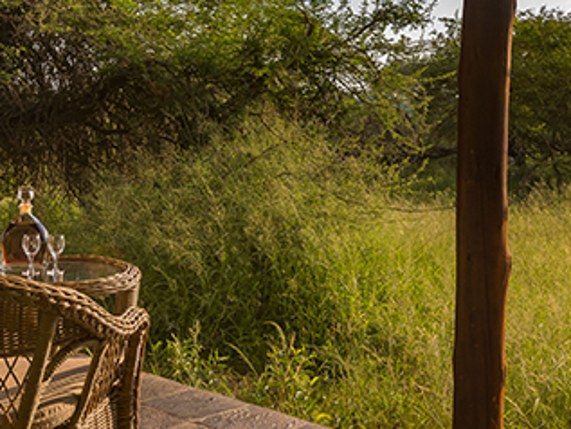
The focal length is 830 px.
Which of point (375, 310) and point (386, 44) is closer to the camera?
point (375, 310)

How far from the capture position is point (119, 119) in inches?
339

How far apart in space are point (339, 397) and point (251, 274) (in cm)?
167

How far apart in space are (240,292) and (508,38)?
365cm

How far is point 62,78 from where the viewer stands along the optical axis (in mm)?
8803

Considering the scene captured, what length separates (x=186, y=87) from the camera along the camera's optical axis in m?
8.35

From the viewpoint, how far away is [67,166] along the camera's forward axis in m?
8.80

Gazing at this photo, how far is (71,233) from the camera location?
7467mm

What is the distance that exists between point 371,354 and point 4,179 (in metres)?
5.64

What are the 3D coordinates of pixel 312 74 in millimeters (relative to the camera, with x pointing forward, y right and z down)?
(8433, 285, -1425)

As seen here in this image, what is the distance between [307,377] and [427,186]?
11866 mm

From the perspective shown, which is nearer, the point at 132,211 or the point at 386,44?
the point at 132,211

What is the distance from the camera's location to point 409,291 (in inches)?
213

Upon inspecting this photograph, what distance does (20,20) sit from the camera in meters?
8.74

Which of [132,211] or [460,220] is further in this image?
[132,211]

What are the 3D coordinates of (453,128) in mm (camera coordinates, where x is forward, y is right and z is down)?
(15445, 3170, -1618)

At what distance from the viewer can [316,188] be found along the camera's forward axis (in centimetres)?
600

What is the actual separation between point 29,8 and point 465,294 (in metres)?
7.53

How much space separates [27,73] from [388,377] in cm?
607

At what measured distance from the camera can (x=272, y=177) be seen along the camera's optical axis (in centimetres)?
619

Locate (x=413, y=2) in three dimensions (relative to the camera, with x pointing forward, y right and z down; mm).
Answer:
(8967, 1411, -2330)

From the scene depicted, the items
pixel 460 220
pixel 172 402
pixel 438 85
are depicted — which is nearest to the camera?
pixel 460 220

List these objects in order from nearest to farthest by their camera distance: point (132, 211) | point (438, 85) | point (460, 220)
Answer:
point (460, 220), point (132, 211), point (438, 85)
